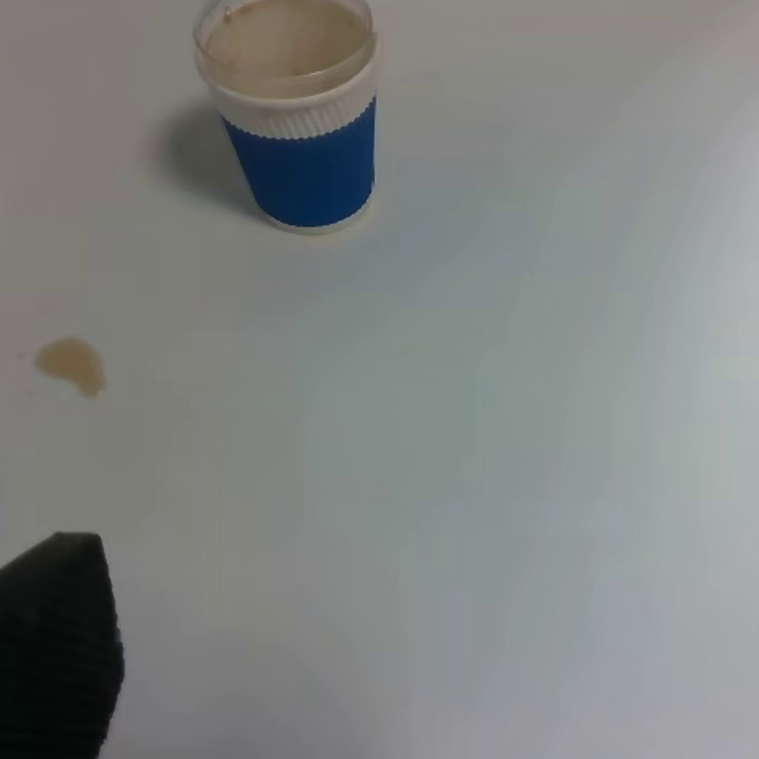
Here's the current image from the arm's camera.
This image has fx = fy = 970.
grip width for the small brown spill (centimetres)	1.8
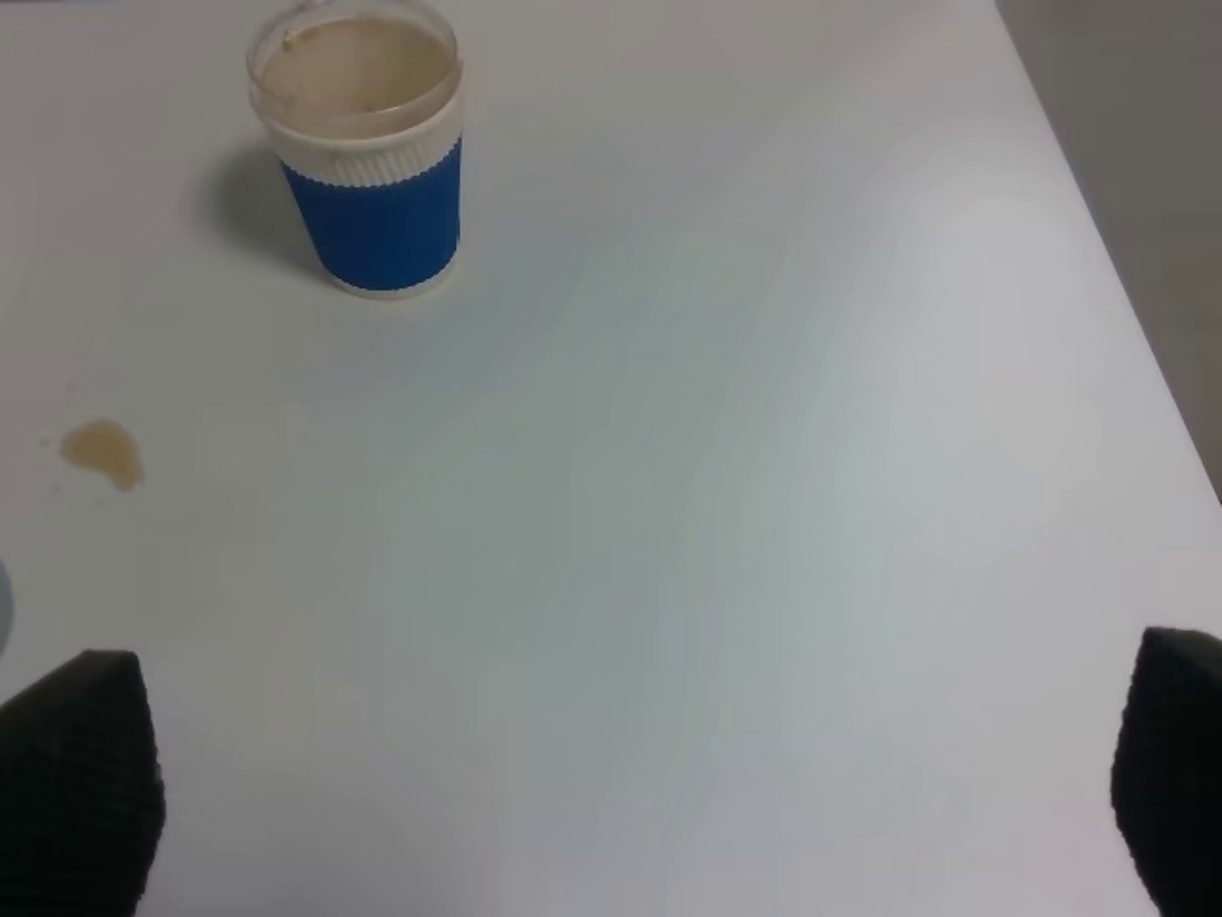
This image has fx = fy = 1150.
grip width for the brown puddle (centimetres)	1.8
